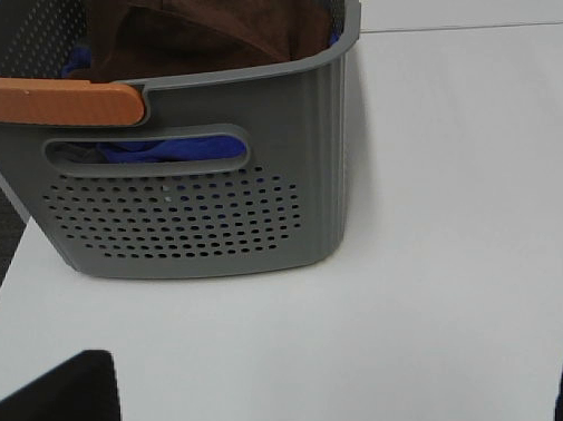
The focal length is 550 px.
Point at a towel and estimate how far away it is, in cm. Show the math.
Location: (197, 27)
Endpoints: (89, 41), (329, 41)
Apparent size = 329 - 89 = 240 px
True size ≈ 21.3 cm
Distance = focal length * true size / apparent size = 550 * 21.3 / 240 = 48.8 cm
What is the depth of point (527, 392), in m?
0.38
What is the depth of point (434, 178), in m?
0.52
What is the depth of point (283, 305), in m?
0.43
